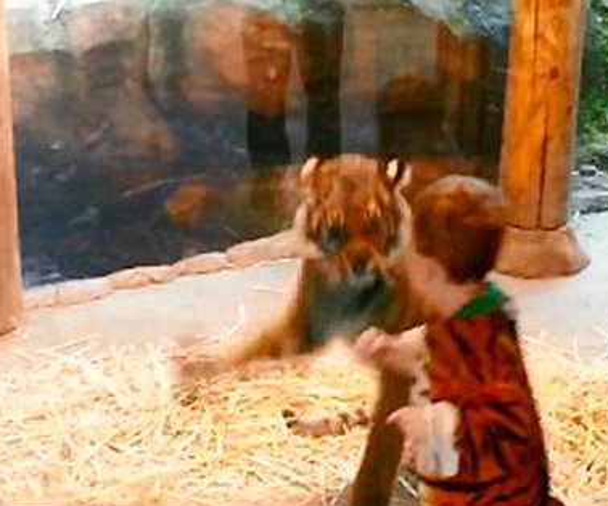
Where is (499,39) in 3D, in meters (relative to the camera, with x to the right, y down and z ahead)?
(0.41, -0.45, 2.75)

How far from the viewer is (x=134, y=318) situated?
114 inches

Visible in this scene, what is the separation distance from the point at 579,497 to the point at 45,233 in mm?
1375

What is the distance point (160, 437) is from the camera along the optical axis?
2539mm

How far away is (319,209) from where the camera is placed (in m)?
2.33

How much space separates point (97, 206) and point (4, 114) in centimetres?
30

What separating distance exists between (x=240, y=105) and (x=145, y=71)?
0.27 meters

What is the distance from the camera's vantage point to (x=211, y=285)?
2827 millimetres

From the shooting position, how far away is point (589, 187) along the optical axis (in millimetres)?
2734

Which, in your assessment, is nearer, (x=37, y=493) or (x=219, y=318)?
(x=37, y=493)

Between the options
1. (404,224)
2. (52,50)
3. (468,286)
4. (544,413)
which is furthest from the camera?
(52,50)

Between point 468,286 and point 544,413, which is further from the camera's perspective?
point 544,413

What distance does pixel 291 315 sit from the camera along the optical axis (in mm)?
2432

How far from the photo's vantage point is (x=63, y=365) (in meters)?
2.81

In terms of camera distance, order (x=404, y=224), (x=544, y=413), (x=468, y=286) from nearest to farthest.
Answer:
1. (x=468, y=286)
2. (x=404, y=224)
3. (x=544, y=413)

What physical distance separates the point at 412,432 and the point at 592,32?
4.81 feet

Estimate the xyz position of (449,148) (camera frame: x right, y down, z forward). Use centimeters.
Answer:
(29, -21, 257)

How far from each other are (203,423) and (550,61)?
105cm

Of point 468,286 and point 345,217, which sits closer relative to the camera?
point 468,286

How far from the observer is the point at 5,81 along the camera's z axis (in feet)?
9.54

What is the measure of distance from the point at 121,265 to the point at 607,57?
3.80 ft

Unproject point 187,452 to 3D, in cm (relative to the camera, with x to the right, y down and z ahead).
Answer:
(-22, 38, 246)

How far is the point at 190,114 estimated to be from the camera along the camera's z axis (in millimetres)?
2776
